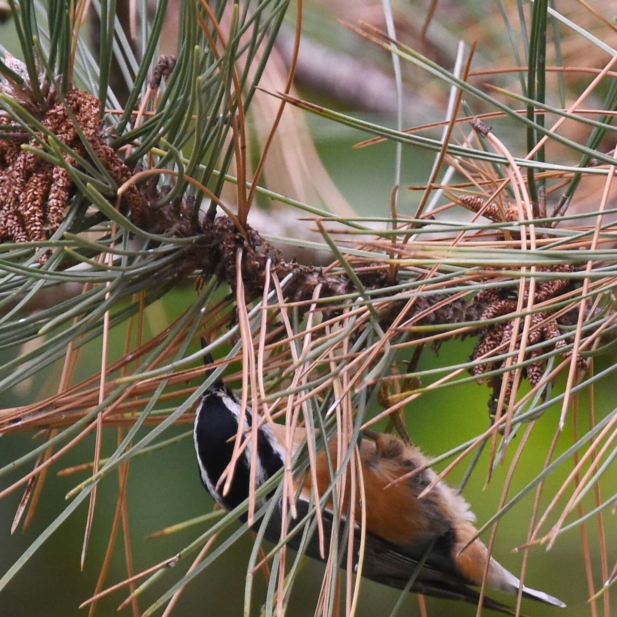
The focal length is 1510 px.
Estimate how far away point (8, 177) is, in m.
0.269
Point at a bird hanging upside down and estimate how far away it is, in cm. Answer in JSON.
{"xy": [386, 507], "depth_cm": 40.1}
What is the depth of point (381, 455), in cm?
39.3
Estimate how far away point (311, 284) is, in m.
0.286
